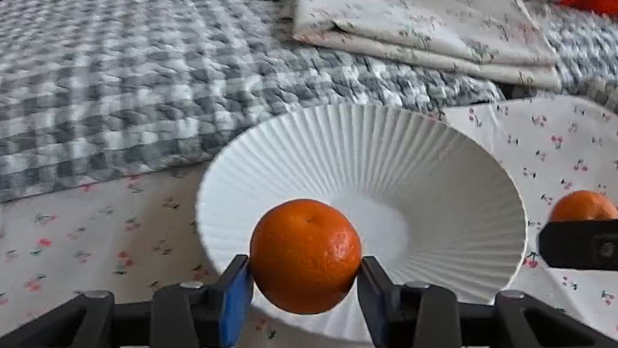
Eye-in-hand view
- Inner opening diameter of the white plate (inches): 8 in
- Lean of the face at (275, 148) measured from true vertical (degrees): 63°
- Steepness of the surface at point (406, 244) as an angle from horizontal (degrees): 13°
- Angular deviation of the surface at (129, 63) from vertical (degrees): 82°
